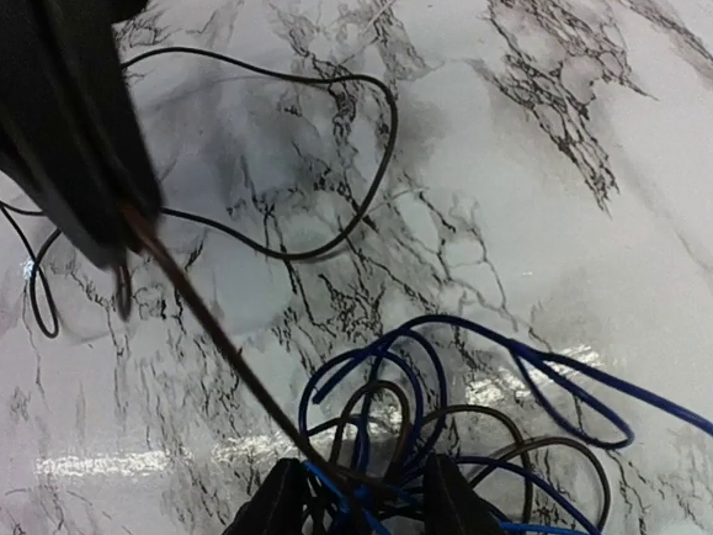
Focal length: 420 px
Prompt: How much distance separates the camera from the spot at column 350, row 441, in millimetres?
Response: 111

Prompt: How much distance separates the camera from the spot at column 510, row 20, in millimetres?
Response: 147

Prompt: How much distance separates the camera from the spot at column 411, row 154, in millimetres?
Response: 135

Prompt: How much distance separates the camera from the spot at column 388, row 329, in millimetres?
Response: 119

